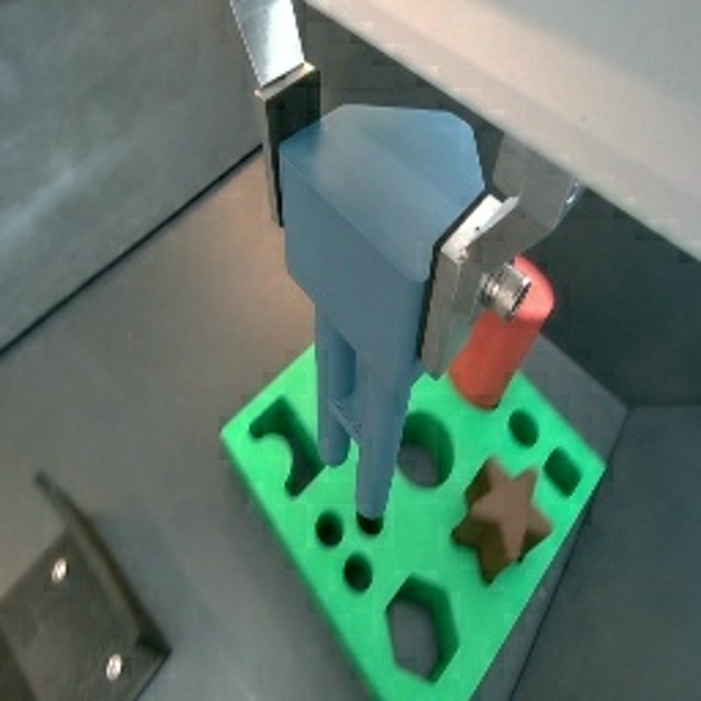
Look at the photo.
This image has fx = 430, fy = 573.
Prompt: Range to the spot at pixel column 425, row 529? [inches] Leave out the unit.
Response: 12.8

Prompt: Kindly provide the distance between the spot at pixel column 628, row 436 and the spot at pixel column 562, row 562. [inches] Leave out the unit.
Response: 4.8

Prompt: Not the pixel distance, the real one: how far is the spot at pixel column 570, row 338 from the spot at pixel column 143, row 338? [inches] Leave out the unit.
Response: 17.6

Prompt: Depth check: which is nearer the camera, the spot at pixel column 143, row 338 or the spot at pixel column 562, row 562?
Response: spot at pixel column 562, row 562

